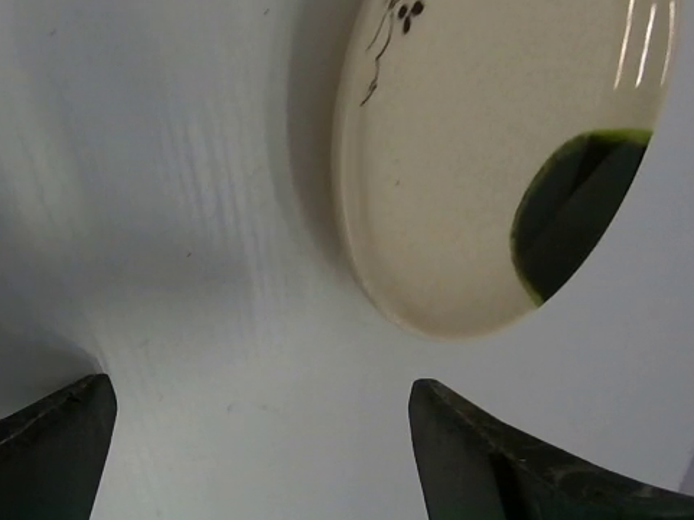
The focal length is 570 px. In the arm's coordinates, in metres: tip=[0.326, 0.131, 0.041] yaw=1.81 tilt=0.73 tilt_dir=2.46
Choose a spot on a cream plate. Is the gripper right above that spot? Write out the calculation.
Cream plate: at (478, 148)
Where the gripper would land: (213, 352)
Gap right in the picture ≈ 0.099 m
Gap up in the picture ≈ 0.050 m
Picture right, in the arm's axes = (cos(yaw), sin(yaw)) = (cos(1.81), sin(1.81)) = (-0.237, 0.972)
Picture up, in the arm's axes = (-sin(yaw), cos(yaw)) = (-0.972, -0.237)
Move = gap right × picture right + gap up × picture up = 0.099 × (-0.237, 0.972) + 0.050 × (-0.972, -0.237) = (-0.072, 0.084) m
Goal = tip + move = (0.326, 0.131) + (-0.072, 0.084) = (0.254, 0.215) m
Length of the move = √((-0.072)² + 0.084²) = 0.111 m
Lined up (within 0.02 m)? 0.111 ≥ 0.02, so no
